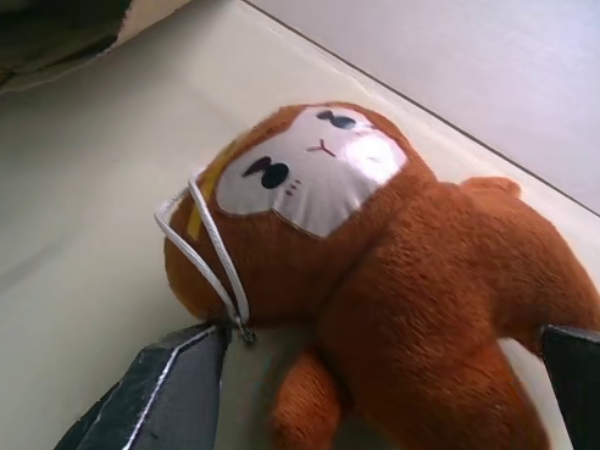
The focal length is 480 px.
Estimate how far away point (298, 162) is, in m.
0.11
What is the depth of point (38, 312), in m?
0.14
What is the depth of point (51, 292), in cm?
14.8
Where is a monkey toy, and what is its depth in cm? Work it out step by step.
Position in the image: (378, 285)
Endpoints: (168, 204), (518, 377)
Apparent size = √((518 − 168)² + (377 − 204)²) = 390 px
Actual size ≈ 8.8 cm
Distance = focal length × actual size ÷ apparent size = 480 × 8.8 ÷ 390 = 10.8 cm
